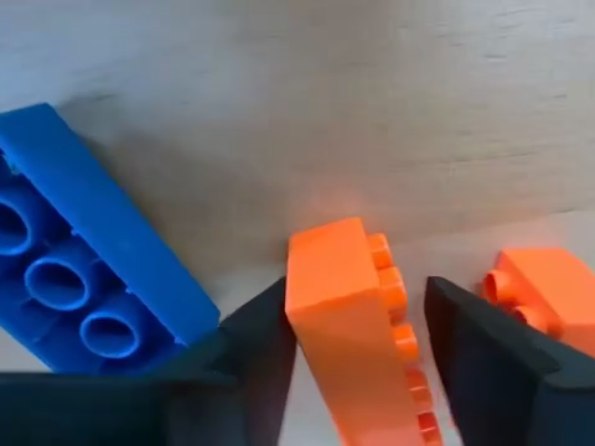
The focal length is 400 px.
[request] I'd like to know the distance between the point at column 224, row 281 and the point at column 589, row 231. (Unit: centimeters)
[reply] 10.2 cm
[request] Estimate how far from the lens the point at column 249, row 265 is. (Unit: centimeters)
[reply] 11.2 cm
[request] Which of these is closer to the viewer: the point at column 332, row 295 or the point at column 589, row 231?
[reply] the point at column 332, row 295
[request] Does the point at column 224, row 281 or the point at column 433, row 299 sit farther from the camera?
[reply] the point at column 224, row 281
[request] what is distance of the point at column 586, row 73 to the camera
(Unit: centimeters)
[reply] 8.6 cm
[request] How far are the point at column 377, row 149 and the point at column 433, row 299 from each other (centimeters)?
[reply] 3.9 cm
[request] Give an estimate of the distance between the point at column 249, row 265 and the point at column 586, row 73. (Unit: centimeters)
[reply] 9.5 cm
